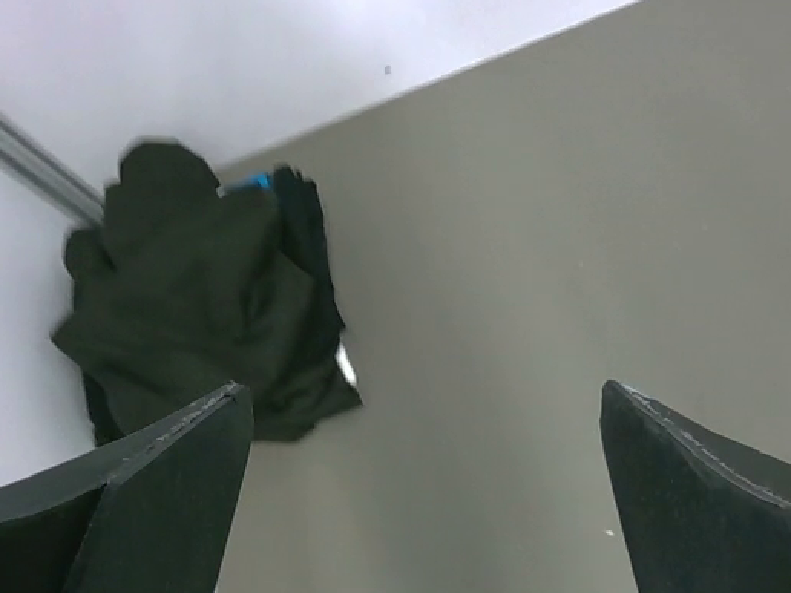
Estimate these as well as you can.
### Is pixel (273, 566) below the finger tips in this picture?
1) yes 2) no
1

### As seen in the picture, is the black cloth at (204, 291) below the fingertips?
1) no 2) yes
1

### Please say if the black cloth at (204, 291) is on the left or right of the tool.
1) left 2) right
1

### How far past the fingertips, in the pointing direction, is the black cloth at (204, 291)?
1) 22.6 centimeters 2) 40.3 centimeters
1

